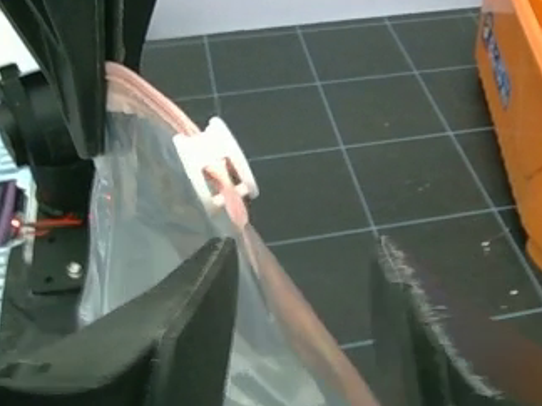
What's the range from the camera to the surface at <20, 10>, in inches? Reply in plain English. Along the camera's viewing axis, the surface at <20, 10> is 8.2 in out.
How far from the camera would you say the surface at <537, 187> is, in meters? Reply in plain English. The depth of the surface at <537, 187> is 0.471 m.
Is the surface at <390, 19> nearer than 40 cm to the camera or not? Nope
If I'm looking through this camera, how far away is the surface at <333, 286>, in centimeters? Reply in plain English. From where the picture was taken, the surface at <333, 286> is about 50.7 cm away.
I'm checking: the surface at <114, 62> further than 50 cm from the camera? Nope
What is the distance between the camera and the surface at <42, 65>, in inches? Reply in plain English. Measured from the camera, the surface at <42, 65> is 8.5 in away.
